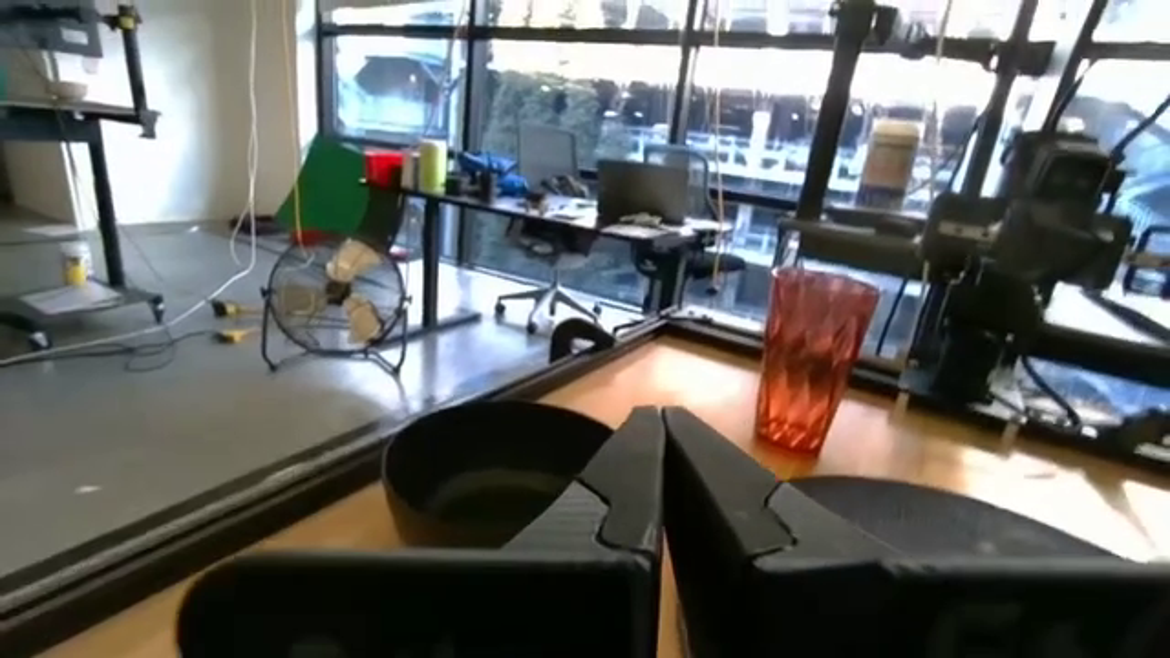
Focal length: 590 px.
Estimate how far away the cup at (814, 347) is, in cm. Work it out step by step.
Real size ≈ 16.4 cm
Edges: (797, 452), (827, 274)
Apparent size = sqrt((827 - 797)^2 + (452 - 274)^2) = 181 px
Distance from the camera = focal length * real size / apparent size = 590 * 16.4 / 181 = 53.5 cm
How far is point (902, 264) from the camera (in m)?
1.04
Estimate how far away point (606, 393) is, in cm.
61.4
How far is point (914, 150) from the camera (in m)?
1.44
